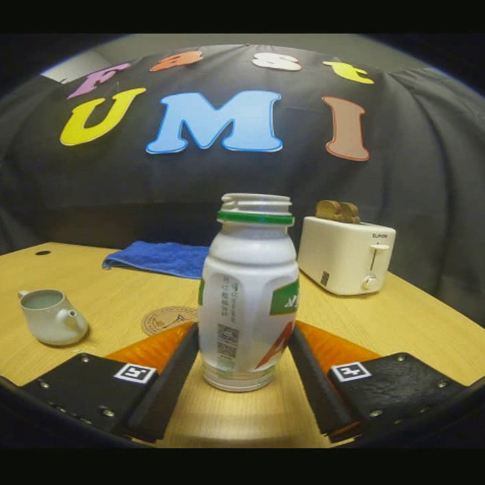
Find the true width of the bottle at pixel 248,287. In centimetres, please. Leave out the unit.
5.3
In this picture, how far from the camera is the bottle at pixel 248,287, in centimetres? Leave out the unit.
10.3
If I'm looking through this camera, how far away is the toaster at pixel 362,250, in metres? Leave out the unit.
0.325
